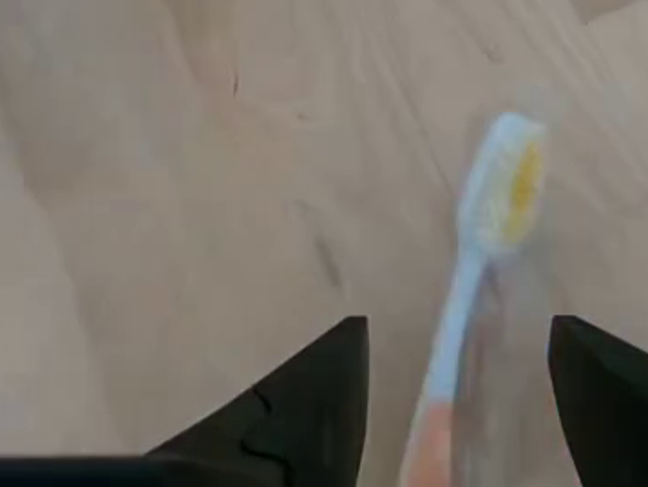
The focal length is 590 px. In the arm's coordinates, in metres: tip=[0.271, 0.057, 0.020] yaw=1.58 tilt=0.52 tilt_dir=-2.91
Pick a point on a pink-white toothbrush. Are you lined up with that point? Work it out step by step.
Pink-white toothbrush: at (482, 254)
Going straight down, the gripper lands at: (461, 336)
Error right in the image ~ 0.005 m
Error up in the image ~ 0.018 m
Image right, in the arm's axes = (cos(yaw), sin(yaw)) = (cos(1.58), sin(1.58)) = (-0.009, 1.000)
Image up, in the arm's axes = (-sin(yaw), cos(yaw)) = (-1.000, -0.009)
Move = error right * image right + error up * image up = 0.005 * (-0.009, 1.000) + 0.018 * (-1.000, -0.009) = (-0.018, 0.005) m
Target = tip + move = (0.271, 0.057) + (-0.018, 0.005) = (0.253, 0.062) m
Distance to move = sqrt((-0.018)**2 + 0.005**2) = 0.019 m
Lined up (within 0.02 m)? 0.019 < 0.02, so yes
